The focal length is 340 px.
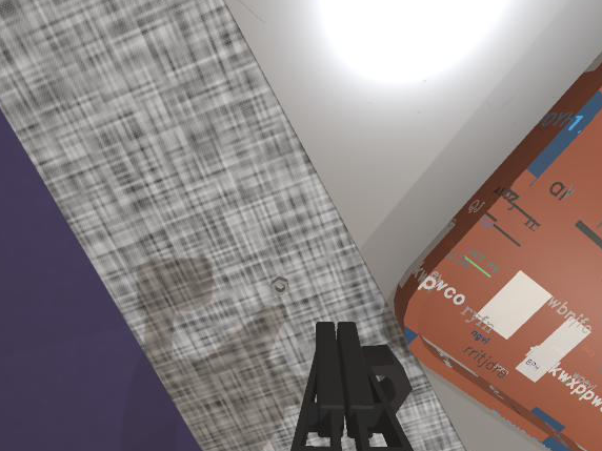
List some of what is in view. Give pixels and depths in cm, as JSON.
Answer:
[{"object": "nut", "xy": [277, 289], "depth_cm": 21.3}]

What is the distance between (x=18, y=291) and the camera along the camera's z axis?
3.870ft

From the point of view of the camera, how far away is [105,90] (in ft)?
0.60

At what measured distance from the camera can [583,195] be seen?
0.630 ft

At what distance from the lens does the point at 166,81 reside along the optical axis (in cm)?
18.1

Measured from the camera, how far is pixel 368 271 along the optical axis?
0.21 metres

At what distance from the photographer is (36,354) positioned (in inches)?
49.28

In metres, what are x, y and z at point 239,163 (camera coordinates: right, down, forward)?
(-0.035, -0.035, 0.193)

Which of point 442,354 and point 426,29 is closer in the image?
point 426,29

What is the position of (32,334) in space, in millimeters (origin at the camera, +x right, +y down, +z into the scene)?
(-949, 388, 1228)

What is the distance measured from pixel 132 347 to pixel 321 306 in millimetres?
1256

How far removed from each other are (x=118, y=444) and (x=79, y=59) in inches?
64.62

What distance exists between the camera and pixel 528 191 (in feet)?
0.63

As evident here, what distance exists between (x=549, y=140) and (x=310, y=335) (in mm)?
175

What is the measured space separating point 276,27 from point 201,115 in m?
0.06

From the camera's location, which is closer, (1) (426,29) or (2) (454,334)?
(1) (426,29)

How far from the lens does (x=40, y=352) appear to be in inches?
49.17
